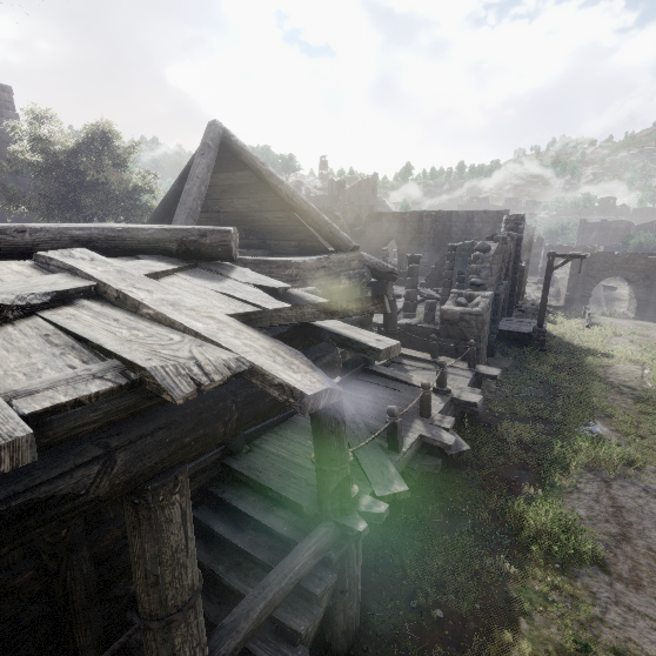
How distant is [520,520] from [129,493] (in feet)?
24.5

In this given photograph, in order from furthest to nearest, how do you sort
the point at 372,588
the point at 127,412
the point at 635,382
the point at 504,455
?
the point at 635,382 > the point at 504,455 > the point at 372,588 > the point at 127,412

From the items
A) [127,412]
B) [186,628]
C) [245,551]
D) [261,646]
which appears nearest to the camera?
[127,412]

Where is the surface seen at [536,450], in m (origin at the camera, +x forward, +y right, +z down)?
(9.72, 5.55, 3.26)

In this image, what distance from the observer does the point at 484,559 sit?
641cm

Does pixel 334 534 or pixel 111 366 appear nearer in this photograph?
pixel 111 366

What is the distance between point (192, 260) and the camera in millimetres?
4810

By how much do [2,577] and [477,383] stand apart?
11.8m

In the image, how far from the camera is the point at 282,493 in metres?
5.15

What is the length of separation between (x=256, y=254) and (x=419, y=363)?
551cm

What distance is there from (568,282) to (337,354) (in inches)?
1473

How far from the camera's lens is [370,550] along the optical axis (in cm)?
668

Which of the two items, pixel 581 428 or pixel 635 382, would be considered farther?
pixel 635 382

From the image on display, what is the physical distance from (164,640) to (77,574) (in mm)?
2193

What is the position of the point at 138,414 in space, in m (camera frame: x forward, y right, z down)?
(2.40, -1.19, 0.55)

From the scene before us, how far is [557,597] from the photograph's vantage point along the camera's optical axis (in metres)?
5.68

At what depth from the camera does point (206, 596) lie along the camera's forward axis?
4731 mm

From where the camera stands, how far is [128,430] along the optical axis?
7.54ft

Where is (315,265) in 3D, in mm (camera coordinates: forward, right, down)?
(7587, -236, -1256)

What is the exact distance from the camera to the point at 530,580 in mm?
6036

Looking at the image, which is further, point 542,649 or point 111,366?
point 542,649

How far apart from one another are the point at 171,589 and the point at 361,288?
7431mm

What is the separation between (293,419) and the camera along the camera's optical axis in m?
7.27
